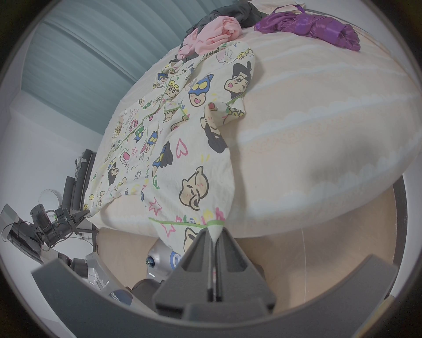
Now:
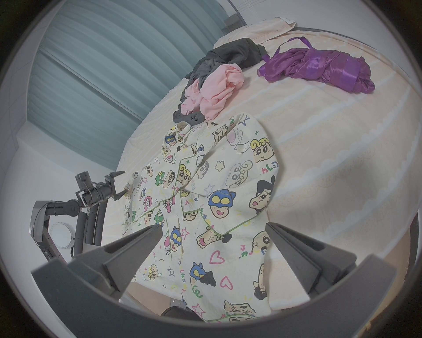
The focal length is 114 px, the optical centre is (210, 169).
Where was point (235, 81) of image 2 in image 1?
[230, 29]
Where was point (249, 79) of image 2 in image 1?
[246, 33]
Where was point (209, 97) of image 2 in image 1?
[204, 39]
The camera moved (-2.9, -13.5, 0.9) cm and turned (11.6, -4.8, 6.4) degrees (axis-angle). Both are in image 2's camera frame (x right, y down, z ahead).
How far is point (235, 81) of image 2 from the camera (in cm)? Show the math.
In image 1: (230, 29)
Lens distortion: too large to triangulate
Depth: about 25.8 cm
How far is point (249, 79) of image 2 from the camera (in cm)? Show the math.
In image 1: (246, 33)
Lens distortion: too large to triangulate
Depth: about 29.6 cm
